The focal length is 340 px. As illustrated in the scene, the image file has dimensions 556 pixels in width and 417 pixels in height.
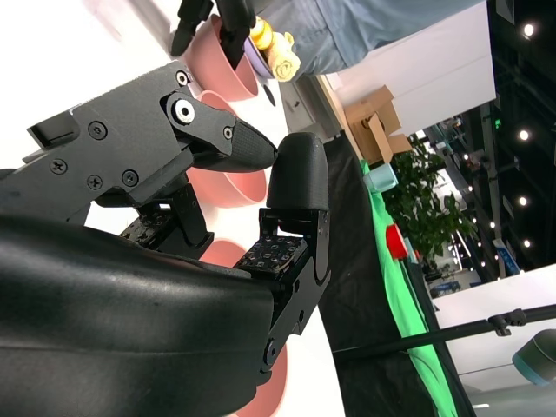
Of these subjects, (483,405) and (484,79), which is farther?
(484,79)

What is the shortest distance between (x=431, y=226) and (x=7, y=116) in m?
3.595

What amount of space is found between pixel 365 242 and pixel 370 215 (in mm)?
92

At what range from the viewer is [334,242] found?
1.014m

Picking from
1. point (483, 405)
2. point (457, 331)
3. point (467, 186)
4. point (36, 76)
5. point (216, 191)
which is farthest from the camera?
point (467, 186)

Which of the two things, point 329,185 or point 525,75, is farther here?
point 525,75

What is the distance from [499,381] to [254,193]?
209.6cm

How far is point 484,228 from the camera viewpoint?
4.482m

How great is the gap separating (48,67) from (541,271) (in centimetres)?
235.8

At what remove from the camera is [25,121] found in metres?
0.214

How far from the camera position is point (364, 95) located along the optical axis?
222.0cm

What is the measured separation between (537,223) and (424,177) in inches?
75.03

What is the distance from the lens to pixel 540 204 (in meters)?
4.196

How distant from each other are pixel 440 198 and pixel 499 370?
2275 millimetres

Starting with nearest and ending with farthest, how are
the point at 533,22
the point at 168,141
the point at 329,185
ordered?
the point at 168,141, the point at 329,185, the point at 533,22

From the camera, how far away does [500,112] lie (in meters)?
4.191

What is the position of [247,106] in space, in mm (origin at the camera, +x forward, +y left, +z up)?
(627, 61, 191)

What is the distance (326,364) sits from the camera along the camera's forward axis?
0.515m

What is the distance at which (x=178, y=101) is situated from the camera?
0.273ft

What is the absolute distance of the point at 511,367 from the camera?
182.7cm

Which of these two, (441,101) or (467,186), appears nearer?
(441,101)

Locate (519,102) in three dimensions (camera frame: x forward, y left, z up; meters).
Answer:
(3.996, -2.818, 1.281)

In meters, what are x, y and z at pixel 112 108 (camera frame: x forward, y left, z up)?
(0.071, 0.035, 0.021)
